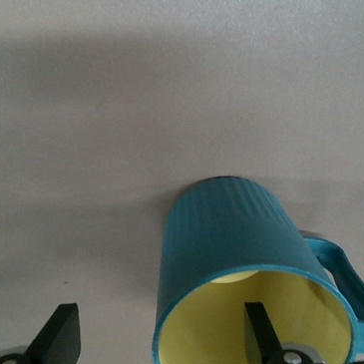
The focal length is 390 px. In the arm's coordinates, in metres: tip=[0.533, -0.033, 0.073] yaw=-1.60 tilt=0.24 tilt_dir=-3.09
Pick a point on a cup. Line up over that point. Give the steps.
Cup: at (234, 235)
Spot straight below the gripper: (161, 317)
Gap right in the image ~ 0.030 m
Gap up in the image ~ 0.035 m
Image right, in the arm's axes = (cos(yaw), sin(yaw)) = (cos(-1.60), sin(-1.60)) = (-0.029, -1.000)
Image up, in the arm's axes = (-sin(yaw), cos(yaw)) = (1.000, -0.029)
Move = gap right * image right + gap up * image up = 0.030 * (-0.029, -1.000) + 0.035 * (1.000, -0.029) = (0.034, -0.031) m
Goal = tip + move = (0.533, -0.033) + (0.034, -0.031) = (0.567, -0.064) m
Length of the move = sqrt(0.034**2 + (-0.031)**2) = 0.046 m
Lined up before moving (within 0.02 m)? 0.046 >= 0.02, so no
